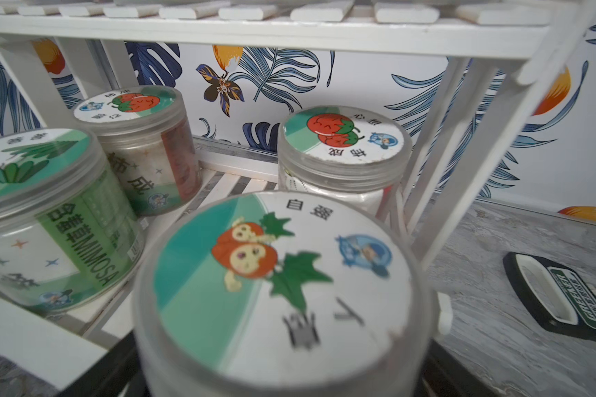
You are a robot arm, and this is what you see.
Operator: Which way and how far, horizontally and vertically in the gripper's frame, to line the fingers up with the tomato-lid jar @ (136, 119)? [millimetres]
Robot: Left 105 mm, up 53 mm
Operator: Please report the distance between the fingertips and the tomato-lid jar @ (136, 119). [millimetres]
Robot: Approx. 159 mm
